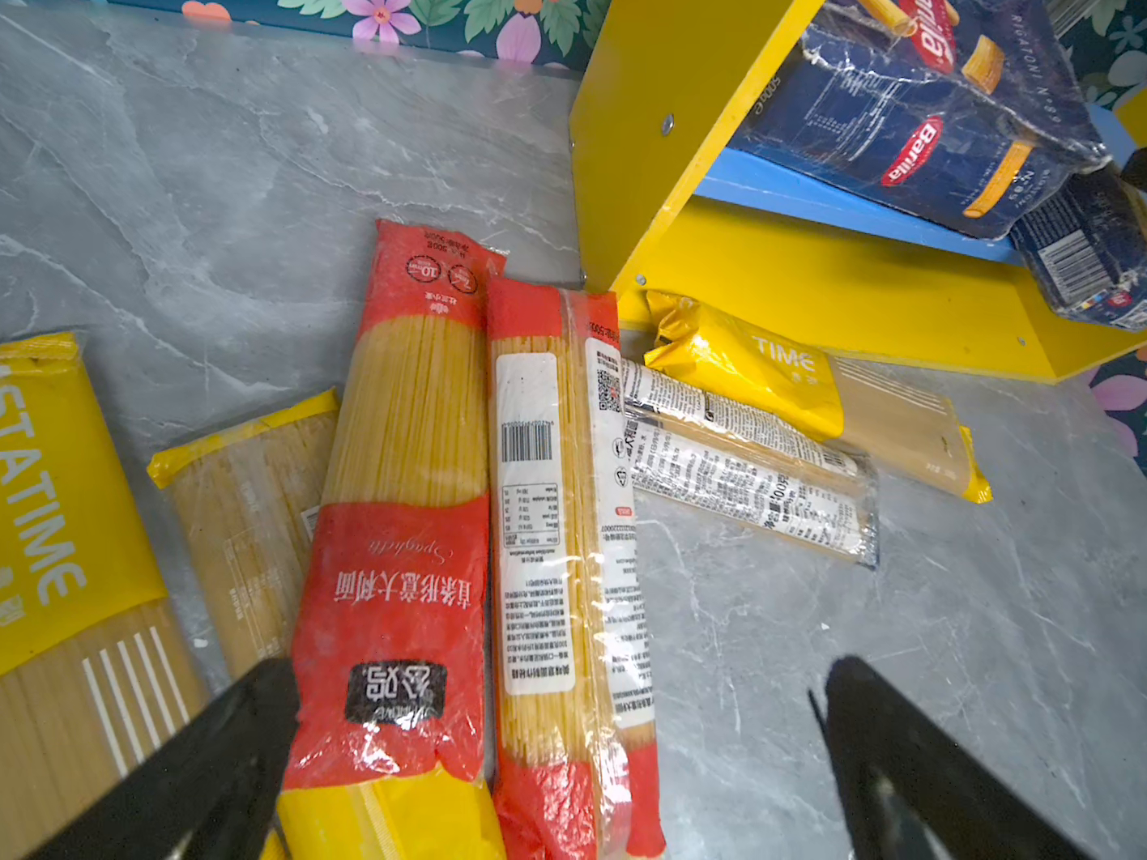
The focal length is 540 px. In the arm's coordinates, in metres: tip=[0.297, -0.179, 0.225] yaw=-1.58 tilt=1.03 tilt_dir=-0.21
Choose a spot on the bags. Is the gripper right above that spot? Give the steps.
Bags: pixel (3, 511)
Going straight down, the gripper lands at: (440, 710)
Gap right in the image ≈ -0.185 m
Gap up in the image ≈ 0.068 m
Image right, in the arm's axes = (cos(yaw), sin(yaw)) = (cos(-1.58), sin(-1.58)) = (-0.009, -1.000)
Image up, in the arm's axes = (-sin(yaw), cos(yaw)) = (1.000, -0.009)
Move = gap right * image right + gap up * image up = -0.185 * (-0.009, -1.000) + 0.068 * (1.000, -0.009) = (0.070, 0.184) m
Goal = tip + move = (0.297, -0.179) + (0.070, 0.184) = (0.367, 0.005) m
Length of the move = sqrt(0.070^2 + 0.184^2) = 0.197 m
Lined up (within 0.02 m)? 0.197 >= 0.02, so no
